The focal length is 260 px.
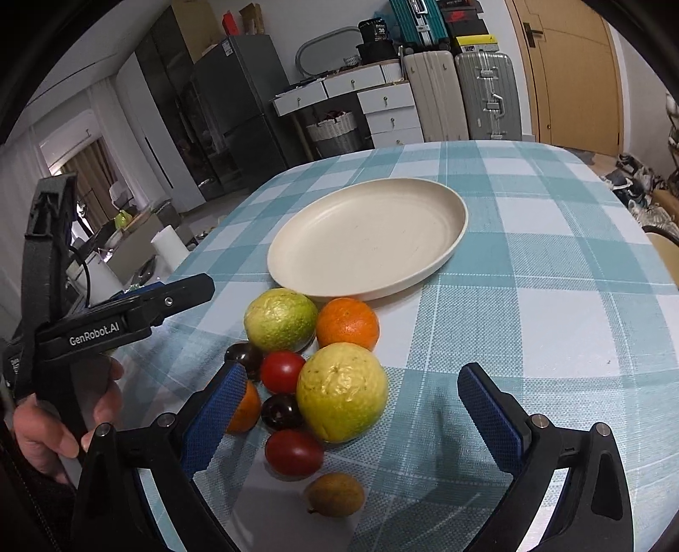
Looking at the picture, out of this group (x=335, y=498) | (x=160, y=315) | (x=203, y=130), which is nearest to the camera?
(x=335, y=498)

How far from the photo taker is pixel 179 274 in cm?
37.8

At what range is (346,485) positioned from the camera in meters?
0.098

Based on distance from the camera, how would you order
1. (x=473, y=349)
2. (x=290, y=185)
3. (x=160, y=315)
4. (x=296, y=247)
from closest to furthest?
(x=160, y=315) → (x=473, y=349) → (x=296, y=247) → (x=290, y=185)

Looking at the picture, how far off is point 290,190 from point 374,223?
287mm

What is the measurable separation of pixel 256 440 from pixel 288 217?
1.099ft

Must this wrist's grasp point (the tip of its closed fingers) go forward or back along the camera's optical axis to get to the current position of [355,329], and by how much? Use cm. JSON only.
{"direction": "forward", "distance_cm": 2.8}

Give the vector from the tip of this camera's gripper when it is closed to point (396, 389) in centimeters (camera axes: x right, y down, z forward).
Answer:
(2.6, 2.0, 1.9)

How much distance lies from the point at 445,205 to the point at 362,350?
193mm

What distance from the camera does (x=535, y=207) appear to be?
239 mm

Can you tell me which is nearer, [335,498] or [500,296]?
[335,498]

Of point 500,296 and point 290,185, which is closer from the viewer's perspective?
point 500,296

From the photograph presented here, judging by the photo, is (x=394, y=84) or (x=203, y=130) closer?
(x=394, y=84)

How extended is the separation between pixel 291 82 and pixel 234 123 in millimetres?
631

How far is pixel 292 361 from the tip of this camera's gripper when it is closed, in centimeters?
4.5

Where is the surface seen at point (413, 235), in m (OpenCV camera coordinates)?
(0.062, -0.059, 0.253)

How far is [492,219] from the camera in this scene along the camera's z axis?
0.788 ft

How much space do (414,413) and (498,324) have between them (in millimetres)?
82

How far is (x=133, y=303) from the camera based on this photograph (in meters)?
0.099

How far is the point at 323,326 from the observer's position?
0.163m

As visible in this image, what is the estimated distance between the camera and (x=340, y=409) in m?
0.110

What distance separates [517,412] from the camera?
6.7 cm

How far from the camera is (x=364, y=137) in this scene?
1772 millimetres

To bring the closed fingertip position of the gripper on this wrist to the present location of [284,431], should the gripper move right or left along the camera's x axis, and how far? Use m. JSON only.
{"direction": "left", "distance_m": 0.037}

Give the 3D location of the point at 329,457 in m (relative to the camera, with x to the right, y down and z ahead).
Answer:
(-0.012, 0.093, 0.128)

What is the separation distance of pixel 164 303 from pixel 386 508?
6.38 inches

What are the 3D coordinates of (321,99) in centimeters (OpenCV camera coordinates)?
(-21.7, -140.1, 149.3)
